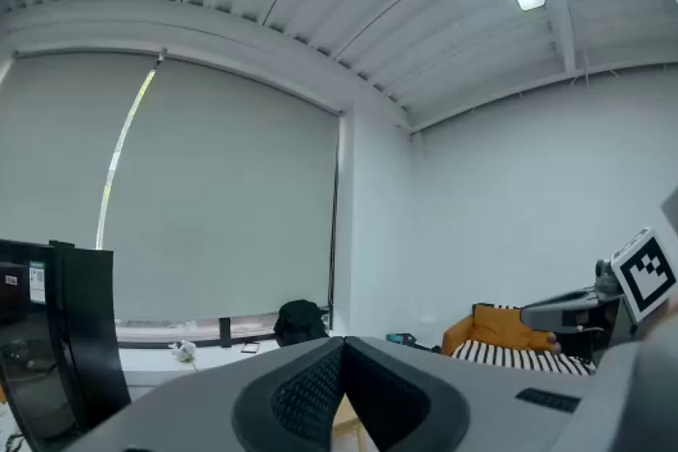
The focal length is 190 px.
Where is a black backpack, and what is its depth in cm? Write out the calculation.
Position in the image: (300, 323)
Edge pixels: (274, 326), (321, 316)
Apparent size = √((321 - 274)² + (326 - 316)²) = 48 px
Real size ≈ 35.1 cm
Distance from the camera = focal length · real size / apparent size = 190 · 35.1 / 48 = 138.9 cm
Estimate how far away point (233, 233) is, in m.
1.223
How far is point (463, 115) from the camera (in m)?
1.767
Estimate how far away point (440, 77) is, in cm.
151.7
